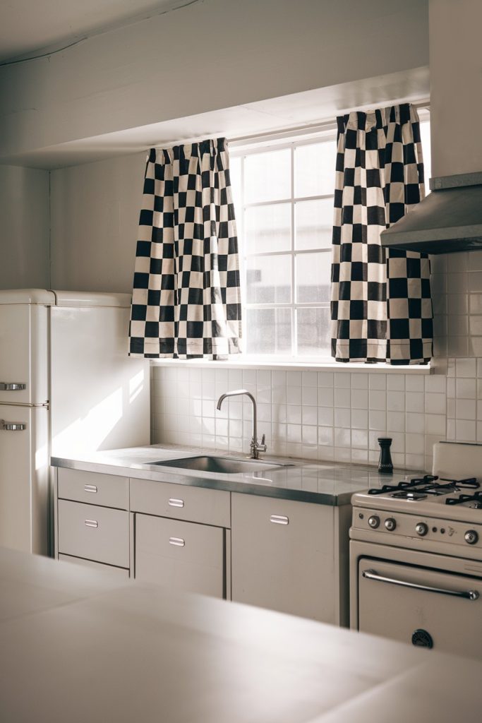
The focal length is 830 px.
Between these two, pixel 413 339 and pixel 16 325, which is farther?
pixel 16 325

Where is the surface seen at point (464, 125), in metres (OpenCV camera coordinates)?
(0.77, -0.81, 2.87)

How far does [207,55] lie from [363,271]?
47.5 inches

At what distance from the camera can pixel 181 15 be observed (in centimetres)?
383

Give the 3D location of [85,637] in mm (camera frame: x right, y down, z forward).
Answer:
(-195, 345, 1040)

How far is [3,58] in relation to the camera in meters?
4.71

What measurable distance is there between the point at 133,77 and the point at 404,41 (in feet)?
4.91

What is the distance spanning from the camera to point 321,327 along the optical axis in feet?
13.1

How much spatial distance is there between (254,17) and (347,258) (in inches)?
43.4

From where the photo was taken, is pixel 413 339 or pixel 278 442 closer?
pixel 413 339

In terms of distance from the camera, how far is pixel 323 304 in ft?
13.0

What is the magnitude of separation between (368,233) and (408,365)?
599 mm

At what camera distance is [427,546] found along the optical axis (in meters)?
2.76

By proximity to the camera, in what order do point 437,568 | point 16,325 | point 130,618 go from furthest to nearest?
point 16,325
point 437,568
point 130,618

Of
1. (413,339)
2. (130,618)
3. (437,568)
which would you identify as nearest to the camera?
(130,618)

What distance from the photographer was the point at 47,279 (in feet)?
17.0

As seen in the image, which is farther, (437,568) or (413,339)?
(413,339)

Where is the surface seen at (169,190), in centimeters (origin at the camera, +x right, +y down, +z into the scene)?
(-38, -90, 438)

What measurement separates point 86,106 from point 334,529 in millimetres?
2579

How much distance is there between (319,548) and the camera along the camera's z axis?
9.98 feet

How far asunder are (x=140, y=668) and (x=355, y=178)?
296 cm

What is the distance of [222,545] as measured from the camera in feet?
11.0

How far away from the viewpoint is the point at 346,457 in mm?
3775
